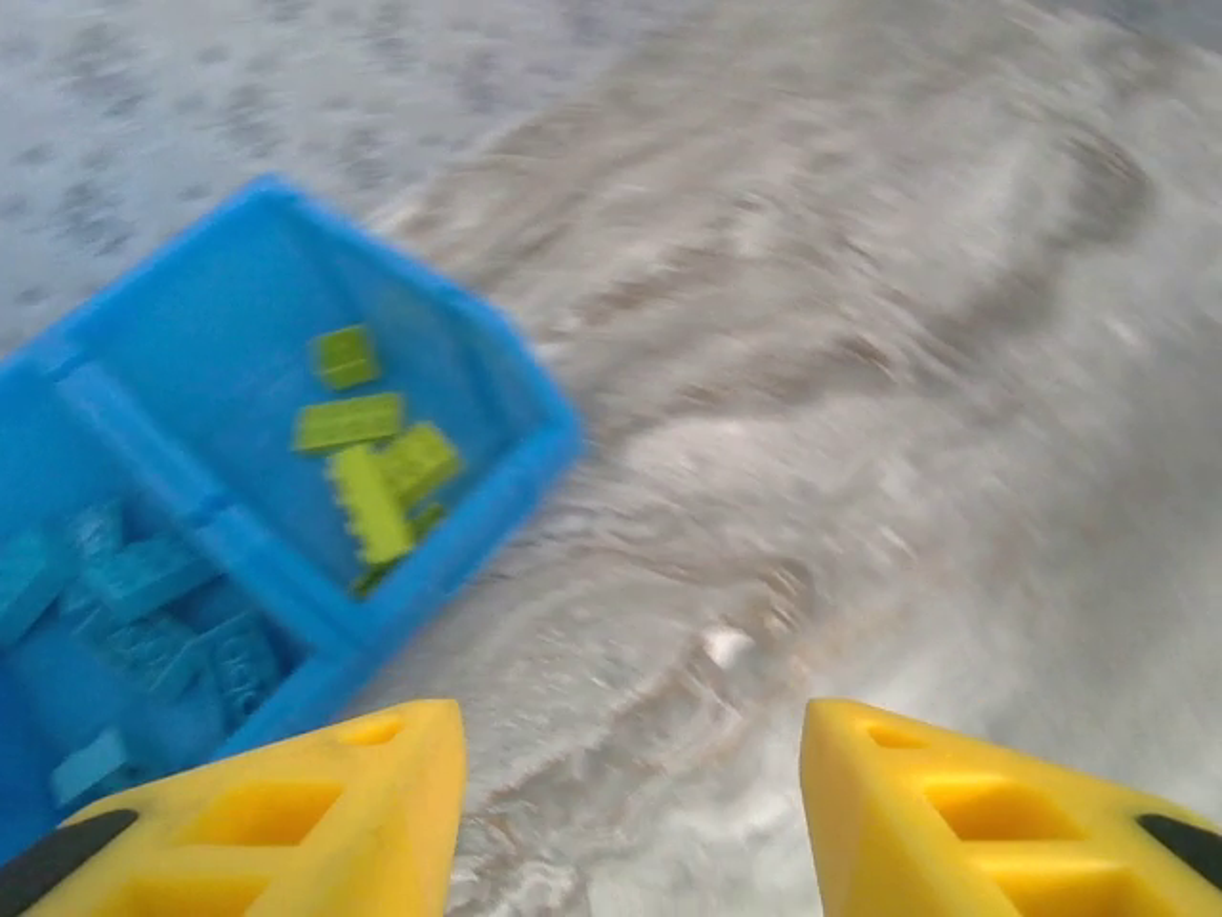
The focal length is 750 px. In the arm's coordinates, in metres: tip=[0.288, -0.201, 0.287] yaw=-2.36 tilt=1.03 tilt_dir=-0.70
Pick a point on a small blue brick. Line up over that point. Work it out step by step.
Small blue brick: pixel (138, 581)
Going straight down, the gripper lands at: (720, 887)
Error right in the image ≈ -0.289 m
Error up in the image ≈ 0.135 m
Image right, in the arm's axes = (cos(yaw), sin(yaw)) = (cos(-2.36), sin(-2.36)) = (-0.710, -0.704)
Image up, in the arm's axes = (-sin(yaw), cos(yaw)) = (0.704, -0.710)
Move = error right × image right + error up × image up = -0.289 × (-0.710, -0.704) + 0.135 × (0.704, -0.710) = (0.300, 0.108) m
Target = tip + move = (0.288, -0.201) + (0.300, 0.108) = (0.588, -0.093) m
Length of the move = √(0.300² + 0.108²) = 0.319 m
Lined up before the move (within 0.02 m)? 0.319 ≥ 0.02, so no
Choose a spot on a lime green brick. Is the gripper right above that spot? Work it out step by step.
Lime green brick: pixel (350, 421)
Going straight down, the gripper lands at: (720, 887)
Error right in the image ≈ -0.209 m
Error up in the image ≈ 0.248 m
Image right, in the arm's axes = (cos(yaw), sin(yaw)) = (cos(-2.36), sin(-2.36)) = (-0.710, -0.704)
Image up, in the arm's axes = (-sin(yaw), cos(yaw)) = (0.704, -0.710)
Move = error right × image right + error up × image up = -0.209 × (-0.710, -0.704) + 0.248 × (0.704, -0.710) = (0.323, -0.029) m
Target = tip + move = (0.288, -0.201) + (0.323, -0.029) = (0.611, -0.230) m
Length of the move = √(0.323² + (-0.029)²) = 0.324 m
Lined up (within 0.02 m)? 0.324 ≥ 0.02, so no
